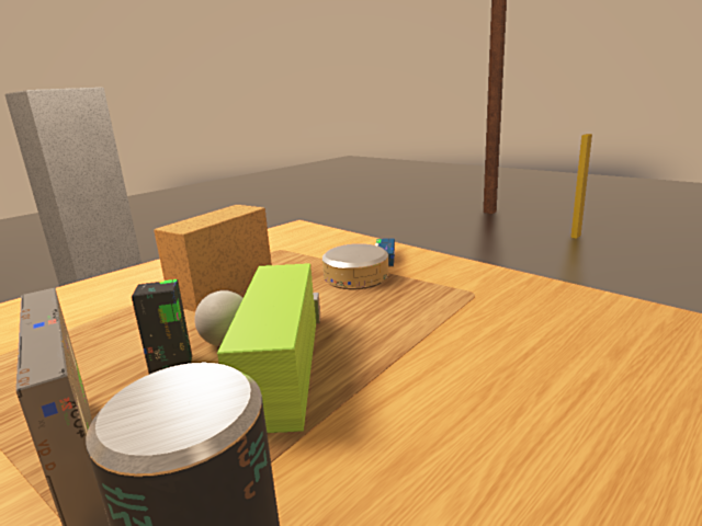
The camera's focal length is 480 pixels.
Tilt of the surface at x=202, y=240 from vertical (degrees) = 0
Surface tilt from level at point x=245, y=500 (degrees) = 90
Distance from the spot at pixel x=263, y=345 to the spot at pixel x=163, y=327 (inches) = 5.3
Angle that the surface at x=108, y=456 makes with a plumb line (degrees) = 45
